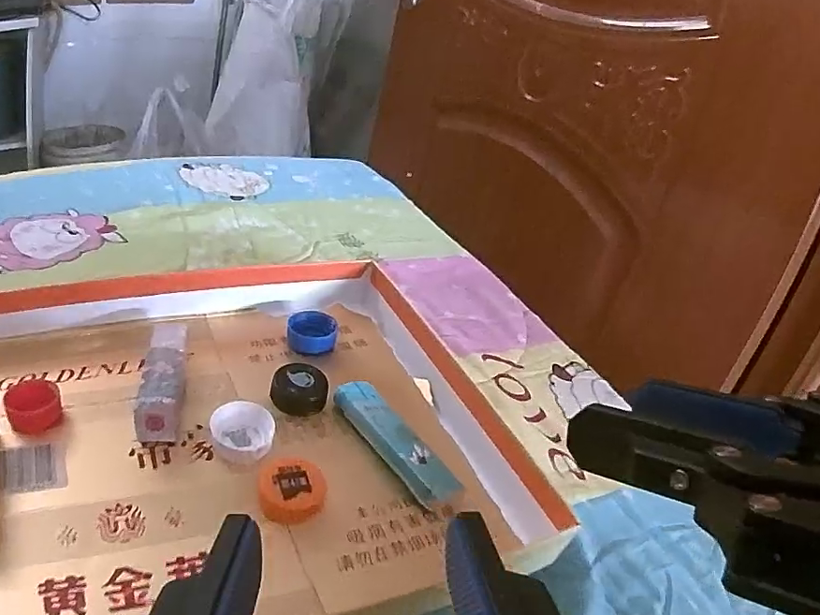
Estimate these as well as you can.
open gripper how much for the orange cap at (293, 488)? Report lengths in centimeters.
2.9 centimeters

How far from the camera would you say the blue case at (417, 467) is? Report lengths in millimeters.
269 millimeters

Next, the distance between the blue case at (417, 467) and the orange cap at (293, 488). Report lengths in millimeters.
62 millimeters

